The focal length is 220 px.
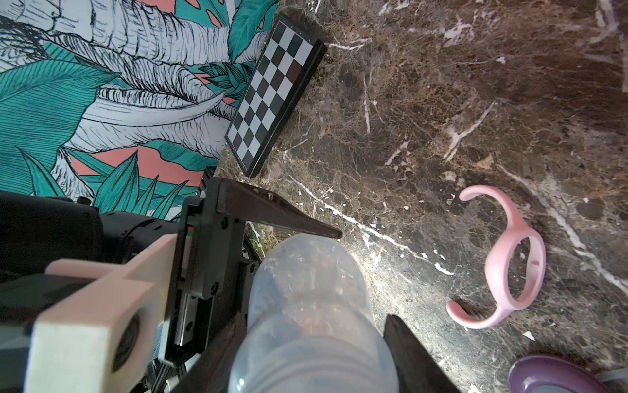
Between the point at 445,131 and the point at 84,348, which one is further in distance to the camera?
the point at 445,131

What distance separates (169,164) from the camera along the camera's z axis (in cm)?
59.8

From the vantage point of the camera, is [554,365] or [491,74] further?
[491,74]

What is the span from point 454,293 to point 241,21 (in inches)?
24.97

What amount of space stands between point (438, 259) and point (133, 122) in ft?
2.101

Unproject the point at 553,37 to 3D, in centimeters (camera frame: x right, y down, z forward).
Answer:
(23.1, -14.6, 20.9)

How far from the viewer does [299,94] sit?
1.364 ft

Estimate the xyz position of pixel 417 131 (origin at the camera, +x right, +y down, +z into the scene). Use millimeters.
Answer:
(138, -85, 284)

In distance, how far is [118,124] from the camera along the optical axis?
1.578 ft

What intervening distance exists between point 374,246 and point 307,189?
15.3cm

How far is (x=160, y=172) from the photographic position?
59.6 cm

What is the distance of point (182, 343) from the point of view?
0.140 m

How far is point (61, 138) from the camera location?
1.445ft

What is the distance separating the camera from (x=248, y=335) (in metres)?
0.086

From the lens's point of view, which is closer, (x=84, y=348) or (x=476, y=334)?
(x=84, y=348)

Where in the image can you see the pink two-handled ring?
(509,269)

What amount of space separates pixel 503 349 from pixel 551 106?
8.91 inches

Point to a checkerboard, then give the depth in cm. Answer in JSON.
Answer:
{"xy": [272, 92], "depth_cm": 43.5}

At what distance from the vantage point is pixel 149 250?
0.114 meters
